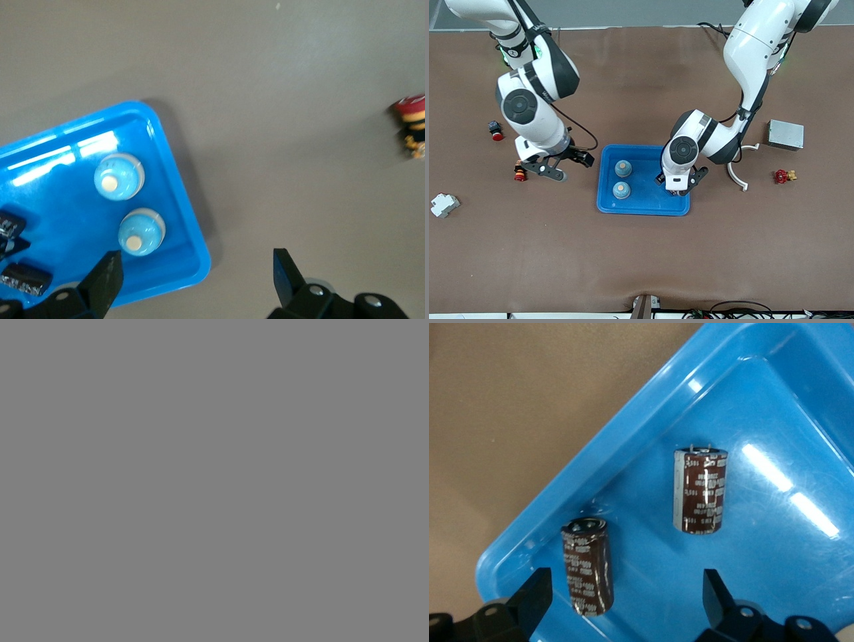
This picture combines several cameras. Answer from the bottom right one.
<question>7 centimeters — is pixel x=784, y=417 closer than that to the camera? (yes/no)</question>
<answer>no</answer>
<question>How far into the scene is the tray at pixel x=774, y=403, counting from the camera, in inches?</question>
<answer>5.8 inches</answer>
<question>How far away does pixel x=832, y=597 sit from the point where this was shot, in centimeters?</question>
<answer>17.7 centimeters</answer>
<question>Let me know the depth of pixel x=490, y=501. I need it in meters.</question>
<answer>0.187 meters</answer>
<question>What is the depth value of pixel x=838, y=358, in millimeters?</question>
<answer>115 millimeters</answer>
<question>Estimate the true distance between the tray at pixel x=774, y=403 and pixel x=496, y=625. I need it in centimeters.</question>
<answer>17.2 centimeters</answer>
